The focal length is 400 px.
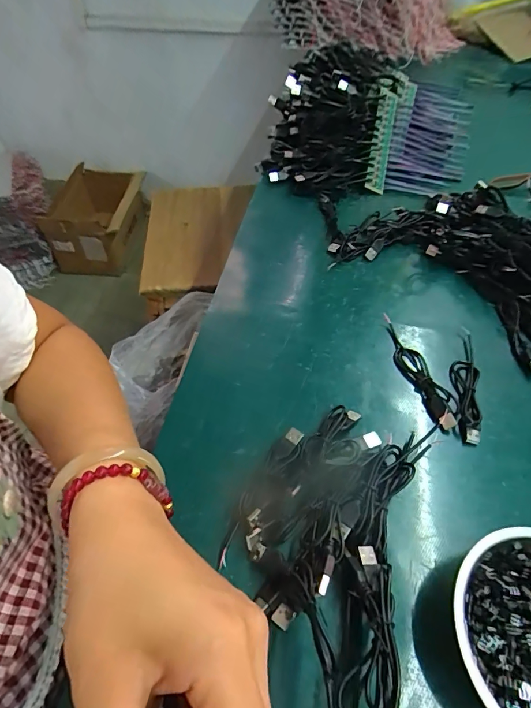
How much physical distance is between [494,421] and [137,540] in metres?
0.335

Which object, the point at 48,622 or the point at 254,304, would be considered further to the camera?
the point at 254,304

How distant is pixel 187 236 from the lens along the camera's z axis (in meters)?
0.872

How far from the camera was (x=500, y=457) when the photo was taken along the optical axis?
356 mm

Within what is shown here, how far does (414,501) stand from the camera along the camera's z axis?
1.084 feet

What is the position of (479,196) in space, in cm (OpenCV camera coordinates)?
(25.6, -18.8, 48.3)

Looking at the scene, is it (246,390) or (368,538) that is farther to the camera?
(246,390)

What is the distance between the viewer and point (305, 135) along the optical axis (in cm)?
59.4

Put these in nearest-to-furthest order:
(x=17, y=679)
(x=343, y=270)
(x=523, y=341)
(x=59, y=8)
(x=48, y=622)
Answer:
(x=17, y=679), (x=48, y=622), (x=523, y=341), (x=343, y=270), (x=59, y=8)

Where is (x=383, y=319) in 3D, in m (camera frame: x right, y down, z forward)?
(0.129, -0.038, 0.443)

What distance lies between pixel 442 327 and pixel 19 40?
1.638 metres

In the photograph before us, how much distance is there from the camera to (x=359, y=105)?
0.583 meters

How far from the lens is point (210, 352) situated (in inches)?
16.62

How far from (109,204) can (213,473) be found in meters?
1.612

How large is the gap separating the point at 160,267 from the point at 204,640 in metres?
0.752

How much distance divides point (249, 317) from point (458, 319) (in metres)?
0.237

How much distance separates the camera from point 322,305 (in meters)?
0.462

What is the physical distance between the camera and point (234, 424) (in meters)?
0.366

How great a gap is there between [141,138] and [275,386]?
1388 mm

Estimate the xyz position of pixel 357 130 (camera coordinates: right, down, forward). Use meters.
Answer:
(0.131, -0.319, 0.577)

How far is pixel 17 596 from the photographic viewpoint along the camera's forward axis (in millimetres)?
259

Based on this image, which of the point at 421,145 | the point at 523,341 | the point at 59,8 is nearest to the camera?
the point at 523,341

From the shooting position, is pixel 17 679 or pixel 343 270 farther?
pixel 343 270
